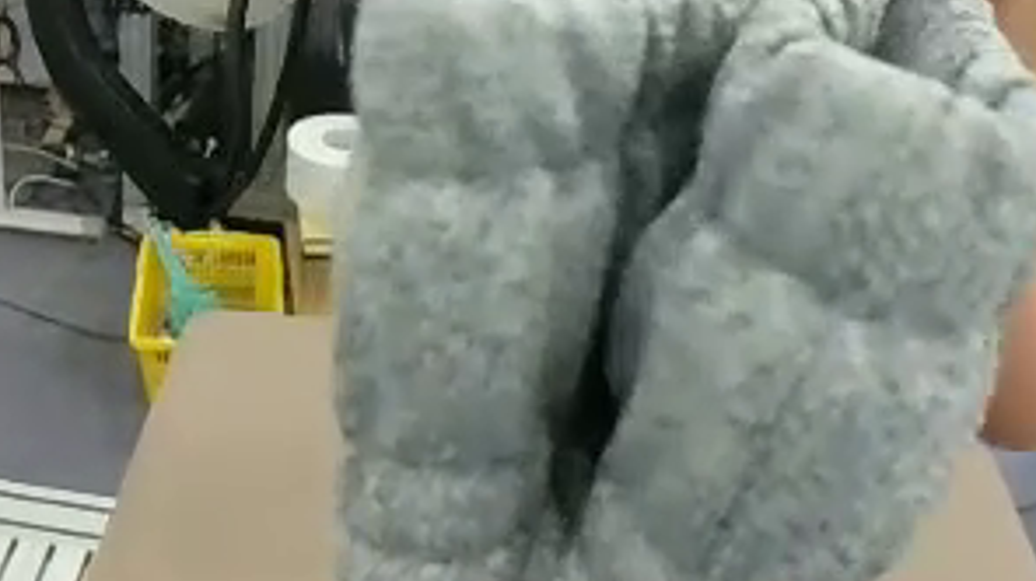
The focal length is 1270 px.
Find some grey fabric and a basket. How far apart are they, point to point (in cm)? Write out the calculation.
Grey fabric: pixel (708, 208), depth ≈ 7.5 cm
Basket: pixel (239, 267), depth ≈ 217.7 cm
Difference across the image ≈ 58.5 cm
Depth difference = 217.7 − 7.5 = 210.2 cm
Distance = √(difference across the image² + depth difference²) = √(58.5² + 210.2²) = 218.2 cm
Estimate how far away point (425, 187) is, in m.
0.075
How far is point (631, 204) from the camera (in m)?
0.080
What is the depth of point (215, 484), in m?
0.750
